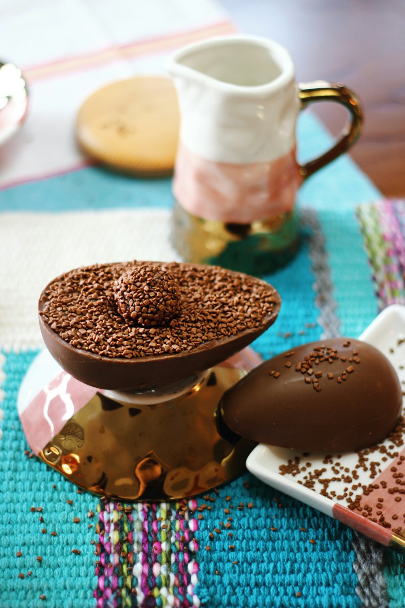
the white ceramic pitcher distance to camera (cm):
64.3
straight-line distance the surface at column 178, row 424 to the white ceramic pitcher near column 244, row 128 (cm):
20.9
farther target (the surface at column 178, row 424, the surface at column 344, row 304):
surface at column 344, row 304
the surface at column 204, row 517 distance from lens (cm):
57.4
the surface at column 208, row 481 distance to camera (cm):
58.2
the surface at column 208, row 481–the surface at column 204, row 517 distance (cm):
2.2
